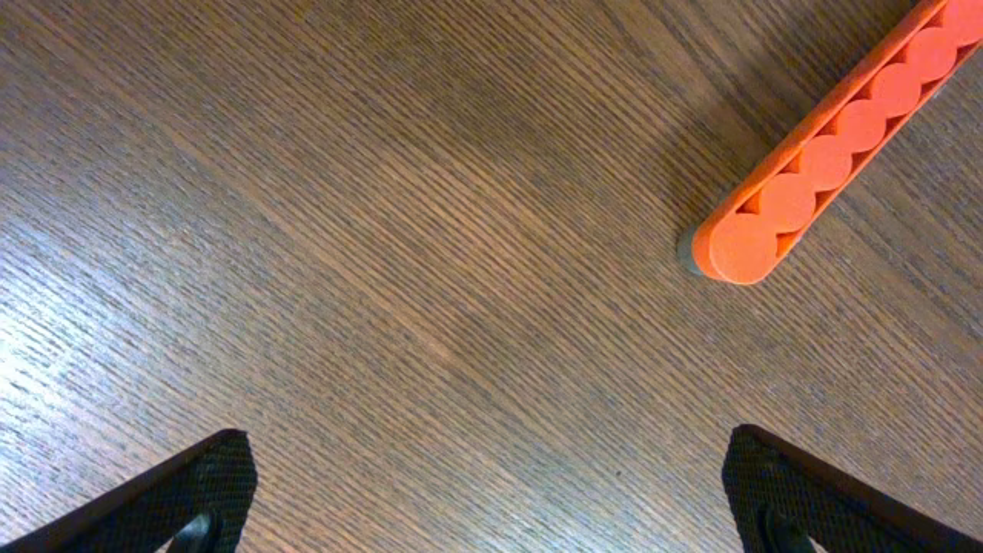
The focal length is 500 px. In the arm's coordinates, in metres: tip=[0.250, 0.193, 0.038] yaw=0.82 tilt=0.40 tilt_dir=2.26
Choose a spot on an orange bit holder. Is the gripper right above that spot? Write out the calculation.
Orange bit holder: at (731, 251)
Going straight down, the gripper lands at: (480, 382)
Gap right in the picture ≈ 0.062 m
Gap up in the picture ≈ 0.039 m
Picture right, in the arm's axes = (cos(yaw), sin(yaw)) = (cos(0.82), sin(0.82)) = (0.682, 0.731)
Picture up, in the arm's axes = (-sin(yaw), cos(yaw)) = (-0.731, 0.682)
Move = gap right × picture right + gap up × picture up = 0.062 × (0.682, 0.731) + 0.039 × (-0.731, 0.682) = (0.014, 0.072) m
New position = tip + move = (0.250, 0.193) + (0.014, 0.072) = (0.264, 0.265) m
Distance to move = √(0.014² + 0.072²) = 0.073 m
Lined up (within 0.02 m)? 0.073 ≥ 0.02, so no
